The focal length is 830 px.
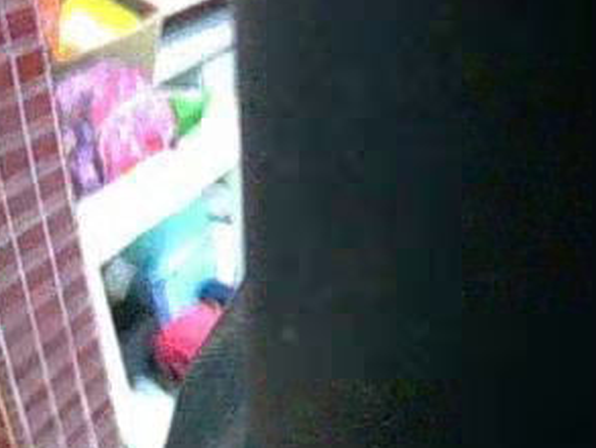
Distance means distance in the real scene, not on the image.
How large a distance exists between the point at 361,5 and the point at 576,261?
0.020m

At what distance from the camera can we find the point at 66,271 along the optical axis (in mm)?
1063

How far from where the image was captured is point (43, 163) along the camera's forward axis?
0.999m

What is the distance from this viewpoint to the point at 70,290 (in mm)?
1076

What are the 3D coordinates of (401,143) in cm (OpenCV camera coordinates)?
(0.6, -0.5, 5.0)

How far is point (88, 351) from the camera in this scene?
1128mm

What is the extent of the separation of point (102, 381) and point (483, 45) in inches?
46.18

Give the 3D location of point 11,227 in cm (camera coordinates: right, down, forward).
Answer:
(-33.1, 0.2, 96.9)

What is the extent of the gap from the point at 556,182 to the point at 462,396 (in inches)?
0.61

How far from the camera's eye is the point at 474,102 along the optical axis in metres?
0.048

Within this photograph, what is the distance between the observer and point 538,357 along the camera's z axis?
0.052 m

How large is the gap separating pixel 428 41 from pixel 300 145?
0.037ft

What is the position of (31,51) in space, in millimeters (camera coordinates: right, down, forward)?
(-308, -199, 949)

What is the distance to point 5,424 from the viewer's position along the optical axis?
102.7 cm

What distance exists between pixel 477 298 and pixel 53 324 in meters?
1.062

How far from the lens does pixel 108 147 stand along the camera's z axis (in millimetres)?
1188

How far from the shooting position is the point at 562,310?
0.051 m
